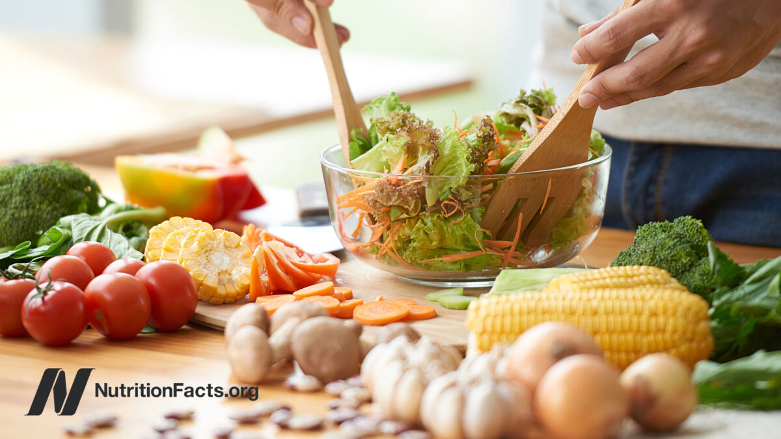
Prompt: camera to the clear glass bowl distance pls
Tell me briefly.
Response: The clear glass bowl sits about 39.2 inches away.

Prompt: At what distance from the camera does the whole corn cob @ (x=602, y=319) appear? Tell me briefly.
Response: The whole corn cob @ (x=602, y=319) sits about 32.6 inches away.

Prompt: The red tomato @ (x=168, y=294) is how far from the camera? Tell me briefly.
Response: 37.2 inches or so.

